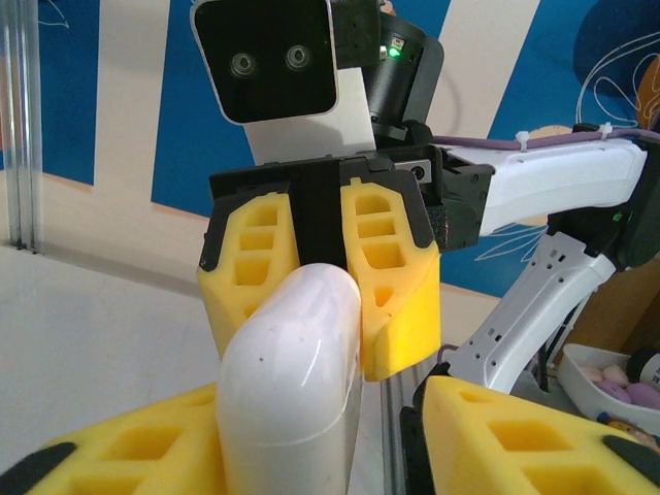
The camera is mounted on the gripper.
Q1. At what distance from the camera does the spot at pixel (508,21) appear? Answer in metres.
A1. around 0.591 m

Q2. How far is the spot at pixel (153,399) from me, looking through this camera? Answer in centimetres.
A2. around 50.5 cm

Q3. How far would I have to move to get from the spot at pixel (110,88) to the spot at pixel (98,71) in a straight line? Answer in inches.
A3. around 1.2 in

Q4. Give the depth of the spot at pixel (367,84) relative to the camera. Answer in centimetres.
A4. around 21.0 cm

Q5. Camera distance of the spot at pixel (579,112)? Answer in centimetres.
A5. around 62.8 cm

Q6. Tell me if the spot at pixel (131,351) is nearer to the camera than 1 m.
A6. yes

